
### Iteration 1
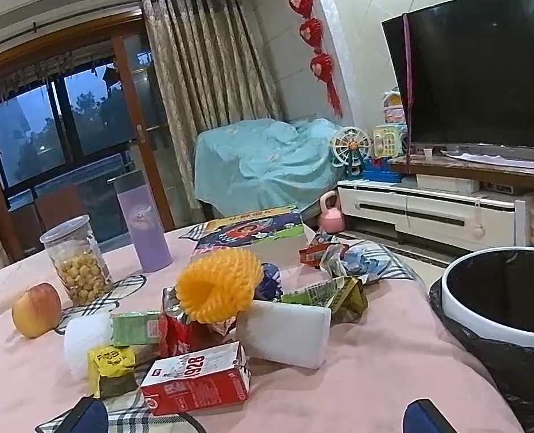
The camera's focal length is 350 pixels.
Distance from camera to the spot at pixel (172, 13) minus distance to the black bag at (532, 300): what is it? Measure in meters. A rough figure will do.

2.2 metres

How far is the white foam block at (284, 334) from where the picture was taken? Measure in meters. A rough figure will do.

0.3 metres

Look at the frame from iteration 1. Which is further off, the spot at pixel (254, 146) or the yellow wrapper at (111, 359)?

the spot at pixel (254, 146)


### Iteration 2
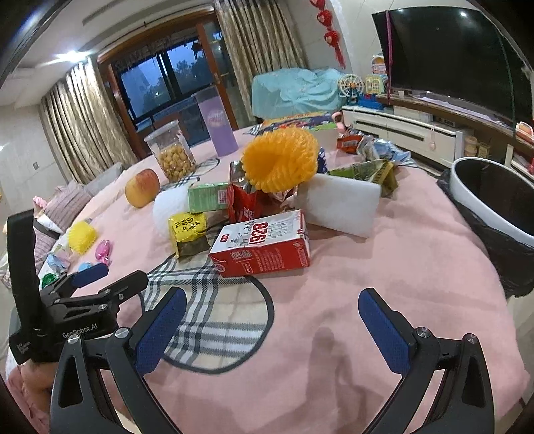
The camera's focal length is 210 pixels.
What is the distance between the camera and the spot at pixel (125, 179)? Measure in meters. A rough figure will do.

1.5 metres


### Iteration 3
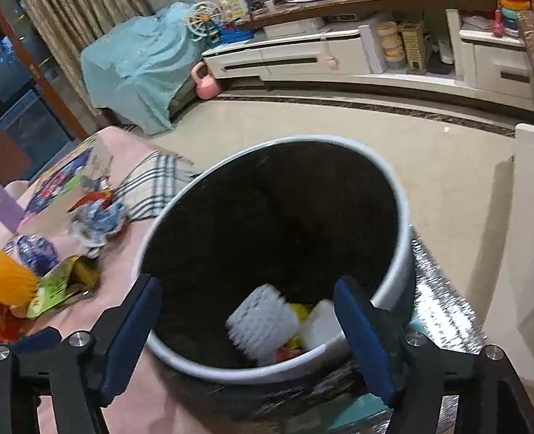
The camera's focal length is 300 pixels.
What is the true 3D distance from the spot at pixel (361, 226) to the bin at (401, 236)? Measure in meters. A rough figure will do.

0.1 metres

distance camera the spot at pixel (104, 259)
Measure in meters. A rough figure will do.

0.3 metres


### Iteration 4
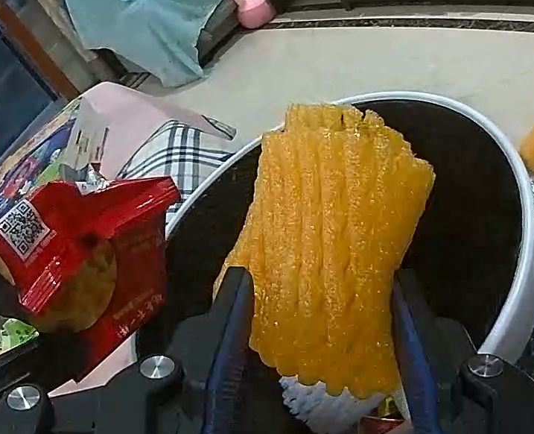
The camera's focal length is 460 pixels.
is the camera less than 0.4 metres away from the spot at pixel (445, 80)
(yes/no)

no

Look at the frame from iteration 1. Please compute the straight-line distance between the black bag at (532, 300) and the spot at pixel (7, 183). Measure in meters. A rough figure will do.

4.3 metres

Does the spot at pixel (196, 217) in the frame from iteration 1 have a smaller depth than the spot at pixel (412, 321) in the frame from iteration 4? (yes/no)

no

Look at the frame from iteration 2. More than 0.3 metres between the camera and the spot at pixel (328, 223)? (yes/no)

no

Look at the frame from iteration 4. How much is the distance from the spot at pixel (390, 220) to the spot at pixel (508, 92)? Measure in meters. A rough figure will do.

0.9 metres

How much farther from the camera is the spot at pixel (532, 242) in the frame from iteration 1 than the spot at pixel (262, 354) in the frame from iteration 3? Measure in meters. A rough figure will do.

0.9 metres

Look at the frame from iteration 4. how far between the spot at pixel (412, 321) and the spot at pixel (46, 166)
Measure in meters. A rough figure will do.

0.5 metres

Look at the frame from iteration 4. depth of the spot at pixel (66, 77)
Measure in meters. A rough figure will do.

2.6 metres

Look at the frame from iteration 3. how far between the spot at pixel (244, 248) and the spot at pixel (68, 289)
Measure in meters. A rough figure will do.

0.2 metres

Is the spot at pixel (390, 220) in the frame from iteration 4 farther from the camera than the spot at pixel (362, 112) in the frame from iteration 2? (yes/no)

no

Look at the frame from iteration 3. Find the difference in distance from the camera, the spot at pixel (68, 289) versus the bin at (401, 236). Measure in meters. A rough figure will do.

0.1 metres

